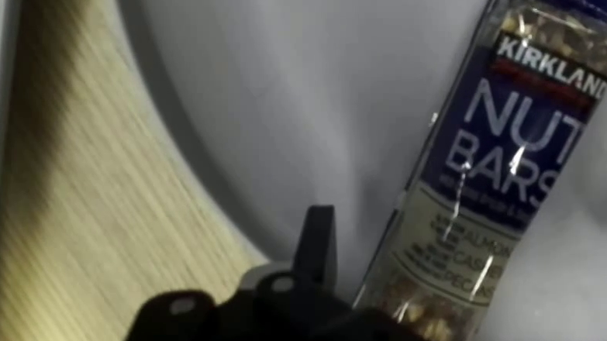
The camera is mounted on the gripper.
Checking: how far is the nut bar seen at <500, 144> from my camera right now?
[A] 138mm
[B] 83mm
A
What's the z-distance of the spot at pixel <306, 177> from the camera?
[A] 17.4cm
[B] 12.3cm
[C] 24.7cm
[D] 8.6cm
A
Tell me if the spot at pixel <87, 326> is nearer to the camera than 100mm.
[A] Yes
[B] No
B
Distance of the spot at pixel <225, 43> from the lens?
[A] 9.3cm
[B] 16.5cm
B
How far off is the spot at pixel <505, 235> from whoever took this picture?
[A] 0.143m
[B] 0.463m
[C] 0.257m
A
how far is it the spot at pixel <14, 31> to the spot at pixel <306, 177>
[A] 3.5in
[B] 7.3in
A
